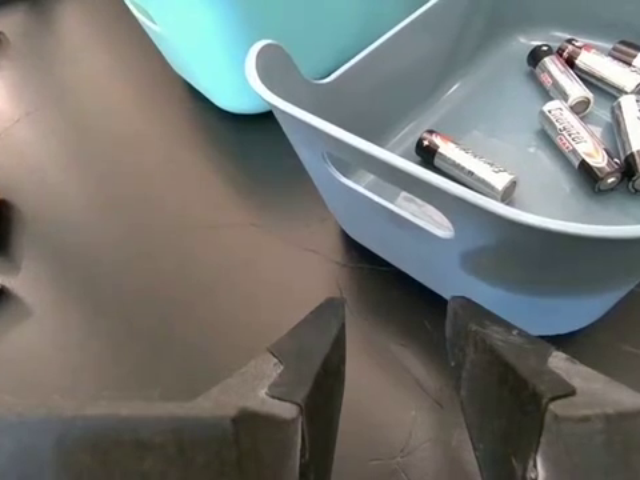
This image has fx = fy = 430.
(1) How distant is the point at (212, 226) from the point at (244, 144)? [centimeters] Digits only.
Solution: 6.0
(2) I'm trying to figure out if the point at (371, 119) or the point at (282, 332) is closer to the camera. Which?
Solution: point at (282, 332)
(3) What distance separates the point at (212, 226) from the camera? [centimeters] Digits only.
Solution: 21.8
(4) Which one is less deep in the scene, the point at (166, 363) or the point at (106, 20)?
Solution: point at (166, 363)
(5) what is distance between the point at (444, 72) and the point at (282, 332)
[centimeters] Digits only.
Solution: 16.2
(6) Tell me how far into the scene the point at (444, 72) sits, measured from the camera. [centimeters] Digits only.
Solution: 22.9
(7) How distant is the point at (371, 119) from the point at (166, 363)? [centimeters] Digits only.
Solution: 13.8
